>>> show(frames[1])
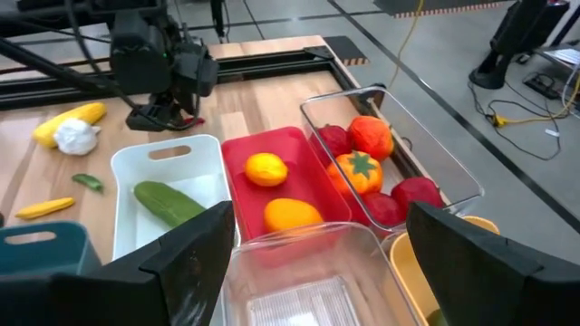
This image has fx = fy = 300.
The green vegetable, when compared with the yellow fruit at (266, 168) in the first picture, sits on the left.
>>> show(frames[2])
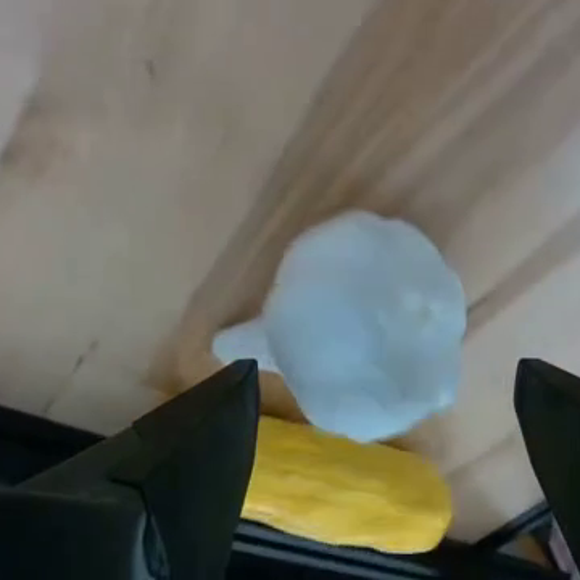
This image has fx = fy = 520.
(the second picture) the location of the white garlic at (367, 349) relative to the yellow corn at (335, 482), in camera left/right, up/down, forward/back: 8 millimetres to the right, 53 millimetres up and 60 millimetres back
